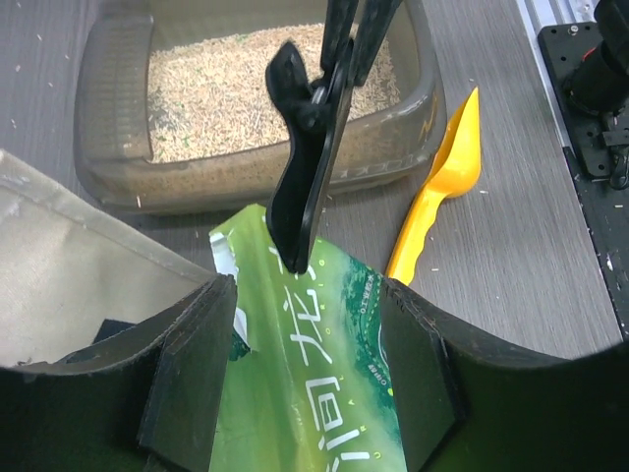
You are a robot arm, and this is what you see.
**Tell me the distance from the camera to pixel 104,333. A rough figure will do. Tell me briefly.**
The depth of pixel 104,333 is 23 cm.

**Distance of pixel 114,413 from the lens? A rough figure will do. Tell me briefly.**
The photo places pixel 114,413 at a depth of 6 cm.

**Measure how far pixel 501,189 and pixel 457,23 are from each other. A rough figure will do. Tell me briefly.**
From pixel 501,189 to pixel 457,23 it is 23 cm.

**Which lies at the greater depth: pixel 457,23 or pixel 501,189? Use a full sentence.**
From the camera's viewpoint, the farther of pixel 457,23 and pixel 501,189 is pixel 457,23.

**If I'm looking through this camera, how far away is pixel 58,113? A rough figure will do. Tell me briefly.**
Pixel 58,113 appears at a camera distance of 45 cm.

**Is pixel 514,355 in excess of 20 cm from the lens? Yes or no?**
no

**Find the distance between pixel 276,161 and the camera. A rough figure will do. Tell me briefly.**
Along the camera's viewing axis, pixel 276,161 is 32 cm out.

